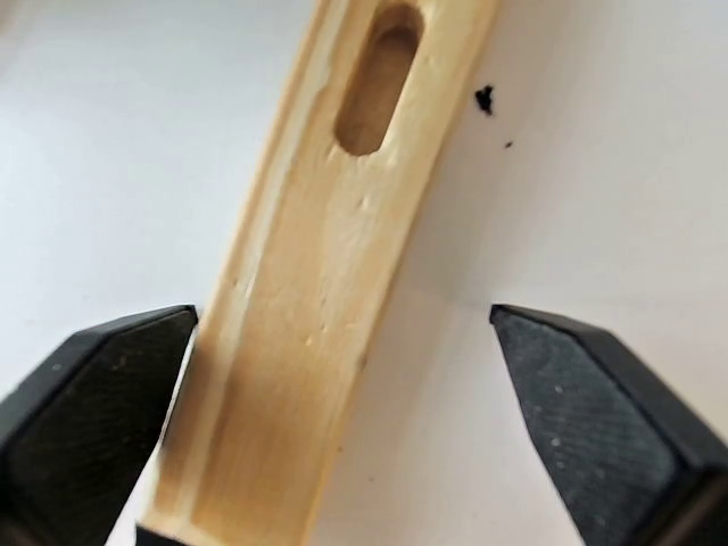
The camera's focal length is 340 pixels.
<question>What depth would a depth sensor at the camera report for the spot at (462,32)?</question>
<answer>8.1 centimeters</answer>
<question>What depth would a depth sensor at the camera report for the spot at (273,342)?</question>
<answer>8.4 centimeters</answer>
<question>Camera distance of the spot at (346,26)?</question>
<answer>8.3 centimeters</answer>
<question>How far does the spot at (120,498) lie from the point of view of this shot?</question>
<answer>6.8 centimeters</answer>
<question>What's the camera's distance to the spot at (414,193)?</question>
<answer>8.3 centimeters</answer>
